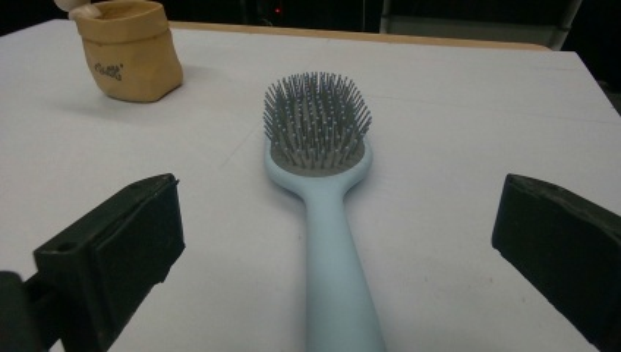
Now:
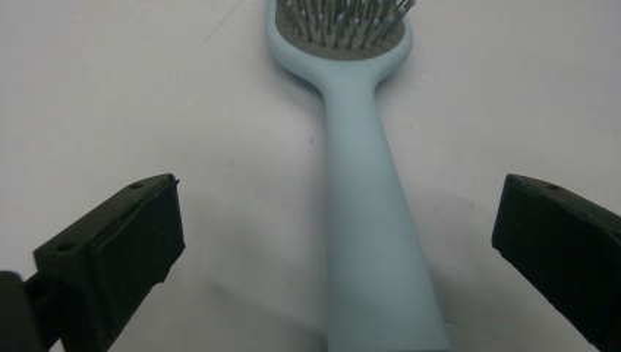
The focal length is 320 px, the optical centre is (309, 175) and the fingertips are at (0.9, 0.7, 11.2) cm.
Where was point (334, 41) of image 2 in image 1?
[311, 163]
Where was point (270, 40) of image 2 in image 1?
[267, 165]
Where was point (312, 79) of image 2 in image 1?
[297, 191]
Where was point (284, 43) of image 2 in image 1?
[276, 167]
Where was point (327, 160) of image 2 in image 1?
[308, 251]
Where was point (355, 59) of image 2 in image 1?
[327, 175]
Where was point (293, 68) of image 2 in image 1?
[283, 184]
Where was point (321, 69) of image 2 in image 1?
[302, 184]
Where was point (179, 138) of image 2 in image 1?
[198, 241]
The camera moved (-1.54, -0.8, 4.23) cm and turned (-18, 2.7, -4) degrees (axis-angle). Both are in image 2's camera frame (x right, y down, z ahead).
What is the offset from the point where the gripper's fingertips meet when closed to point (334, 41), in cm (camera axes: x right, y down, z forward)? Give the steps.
Same point in image 1: (311, 163)
Lens distortion: small
With the camera's turn undone = (311, 163) rotated by (18, -2.7, 4) degrees = (300, 57)
Shift in x = 300 - 334 = -34 px
Pixels from centre = 300 - 309 = -9 px
Depth = (focal length * move right - pixels from centre * move ahead) / shift = (320 * (-1.54) - (-9) * 4.23) / (-34) = (-492.8 - (-38.07)) / (-34) = -454.73 / (-34) = 13.4 cm
Right of the camera = (x - centre x) * depth / focal length = (334 - 309) * 13.4 / 320 = 1.0 cm
Down from the camera = (y - centre y) * depth / focal length = (41 - 175) * 13.4 / 320 = -5.6 cm
Offset = (right, down, depth) - fingertips = (1.0, -5.6, 13.4) - (0.9, 0.7, 11.2) = (0.1, -6.3, 2.2) cm
Between the fingers? no
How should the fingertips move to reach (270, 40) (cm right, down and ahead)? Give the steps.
Same point in image 1: (267, 165)
Lens distortion: small
With the camera's turn undone = (267, 165) rotated by (18, -2.7, 4) degrees = (253, 56)
Shift in x = 253 - 270 = -17 px
Pixels from centre = 253 - 309 = -56 px
Depth = (focal length * move right - pixels from centre * move ahead) / shift = (320 * (-1.54) - (-56) * 4.23) / (-17) = (-492.8 - (-236.88)) / (-17) = -255.92 / (-17) = 15.1 cm
Right of the camera = (x - centre x) * depth / focal length = (270 - 309) * 15.1 / 320 = -1.8 cm
Down from the camera = (y - centre y) * depth / focal length = (40 - 175) * 15.1 / 320 = -6.4 cm
Offset = (right, down, depth) - fingertips = (-1.8, -6.4, 15.1) - (0.9, 0.7, 11.2) = (-2.7, -7.1, 3.9) cm
Between the fingers? no
